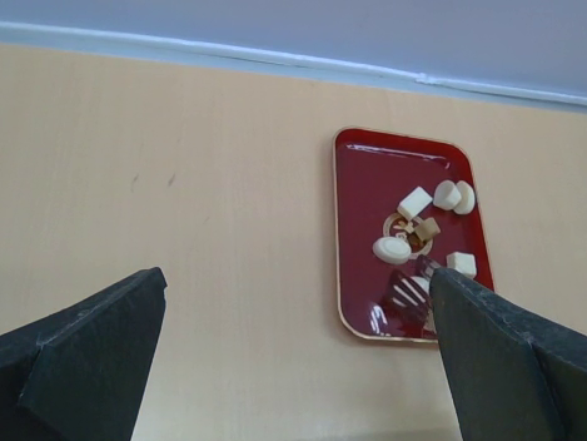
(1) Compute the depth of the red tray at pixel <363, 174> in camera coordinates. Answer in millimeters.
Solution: Roughly 535mm.
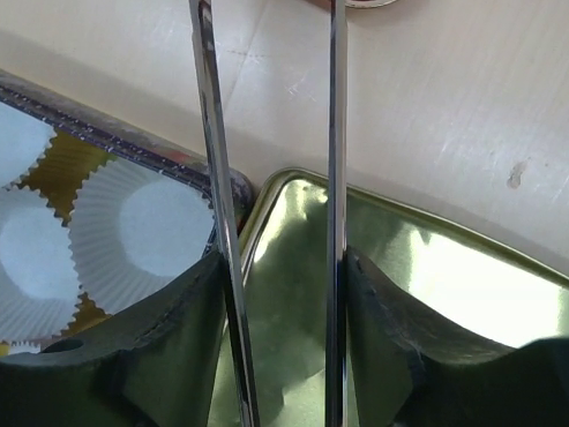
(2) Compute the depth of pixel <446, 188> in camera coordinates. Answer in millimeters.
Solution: Roughly 210mm.
